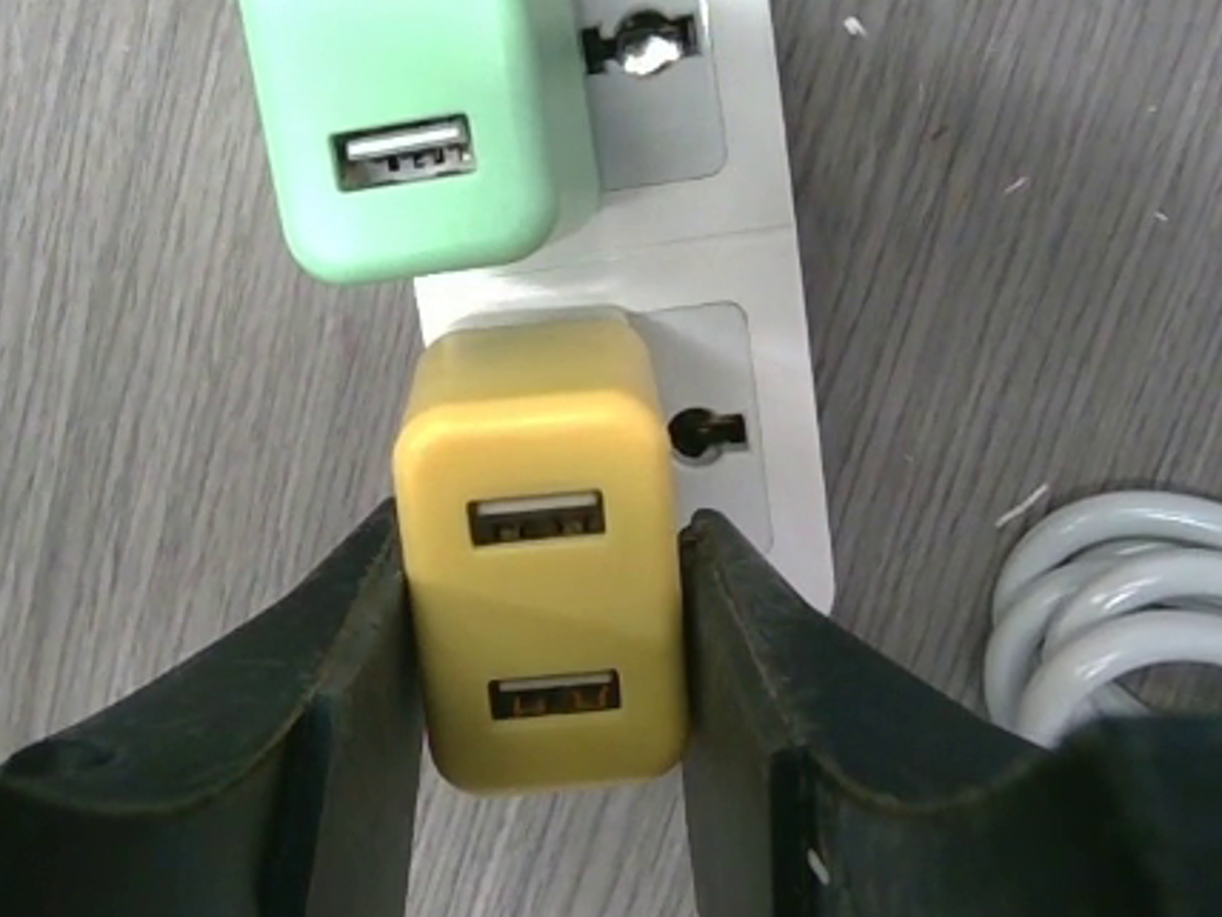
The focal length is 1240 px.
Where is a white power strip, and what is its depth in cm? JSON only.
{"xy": [683, 249], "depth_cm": 15.0}
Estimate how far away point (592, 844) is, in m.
0.205
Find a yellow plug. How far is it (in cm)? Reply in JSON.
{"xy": [532, 449], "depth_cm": 11.2}
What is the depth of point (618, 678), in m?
0.118
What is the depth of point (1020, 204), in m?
0.181
